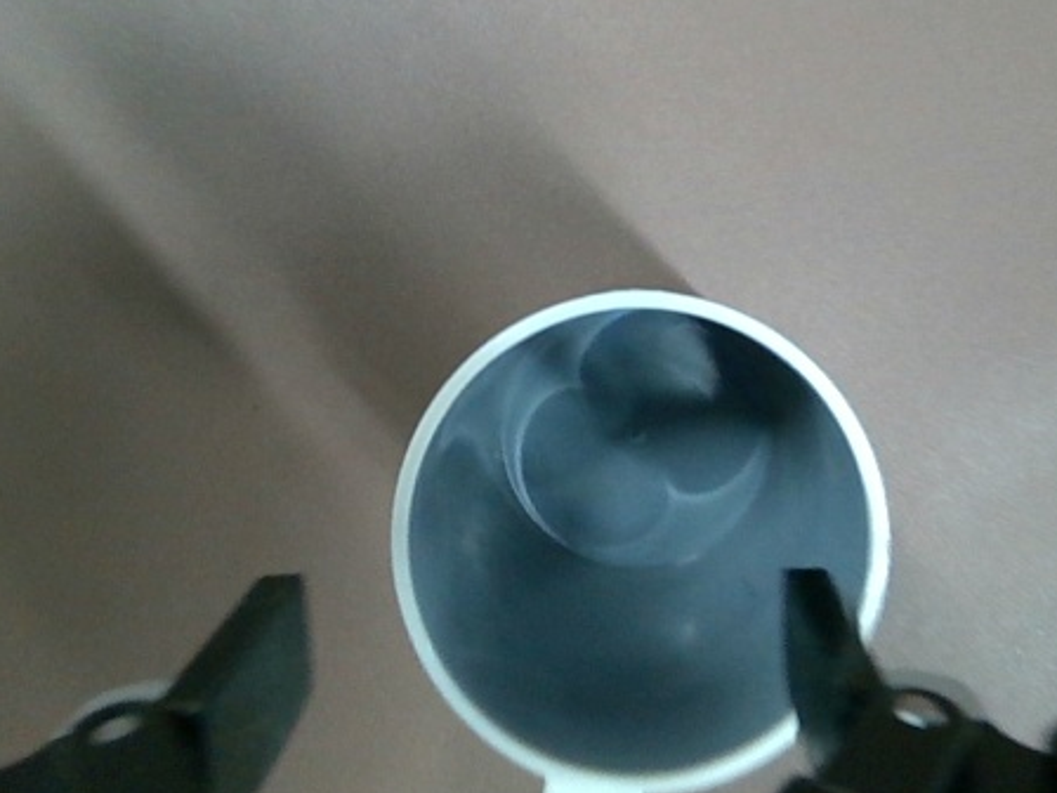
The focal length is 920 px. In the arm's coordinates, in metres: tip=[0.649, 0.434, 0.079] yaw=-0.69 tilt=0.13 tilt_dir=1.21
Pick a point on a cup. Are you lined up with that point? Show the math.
Cup: pixel (619, 475)
Spot straight below the gripper: (575, 493)
Offset right in the picture ~ 0.012 m
Offset up in the picture ~ 0.005 m
Picture right, in the arm's axes = (cos(yaw), sin(yaw)) = (cos(-0.69), sin(-0.69)) = (0.771, -0.637)
Picture up, in the arm's axes = (-sin(yaw), cos(yaw)) = (0.637, 0.771)
Move = offset right * picture right + offset up * picture up = 0.012 * (0.771, -0.637) + 0.005 * (0.637, 0.771) = (0.012, -0.004) m
Goal = tip + move = (0.649, 0.434) + (0.012, -0.004) = (0.661, 0.430) m
Length of the move = sqrt(0.012**2 + (-0.004)**2) = 0.013 m
Lined up (within 0.02 m)? 0.013 < 0.02, so yes
